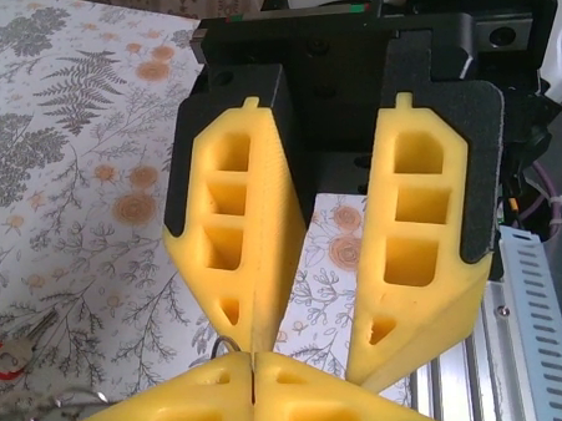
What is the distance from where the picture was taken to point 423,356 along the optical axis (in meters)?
0.109

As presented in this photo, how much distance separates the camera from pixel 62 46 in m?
0.592

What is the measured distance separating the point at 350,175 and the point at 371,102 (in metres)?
0.032

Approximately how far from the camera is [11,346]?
1.136 feet

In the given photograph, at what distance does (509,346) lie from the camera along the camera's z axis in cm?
41.0

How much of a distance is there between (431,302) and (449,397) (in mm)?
317

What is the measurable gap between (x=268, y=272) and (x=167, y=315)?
0.289 meters

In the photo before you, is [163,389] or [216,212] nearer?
[163,389]

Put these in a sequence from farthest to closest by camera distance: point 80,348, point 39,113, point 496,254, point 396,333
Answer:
1. point 39,113
2. point 496,254
3. point 80,348
4. point 396,333

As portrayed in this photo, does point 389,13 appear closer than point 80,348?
Yes

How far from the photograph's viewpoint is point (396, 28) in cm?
11.8

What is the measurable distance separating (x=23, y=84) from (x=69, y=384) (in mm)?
367

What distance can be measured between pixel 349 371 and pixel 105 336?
30.9cm

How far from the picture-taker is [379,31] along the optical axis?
0.391 feet

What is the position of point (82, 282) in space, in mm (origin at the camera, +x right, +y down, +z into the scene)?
(-164, 59, 391)

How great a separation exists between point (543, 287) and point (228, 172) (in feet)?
1.389

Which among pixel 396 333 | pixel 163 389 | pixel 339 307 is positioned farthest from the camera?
pixel 339 307

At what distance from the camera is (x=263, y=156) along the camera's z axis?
11.8 cm

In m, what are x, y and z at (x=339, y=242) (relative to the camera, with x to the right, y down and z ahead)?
(0.053, 0.029, 0.454)

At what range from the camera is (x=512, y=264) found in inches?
18.33

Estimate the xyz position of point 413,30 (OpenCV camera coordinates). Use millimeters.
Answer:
(31, -43, 117)

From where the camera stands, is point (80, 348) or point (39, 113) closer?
point (80, 348)

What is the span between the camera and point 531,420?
1.226ft
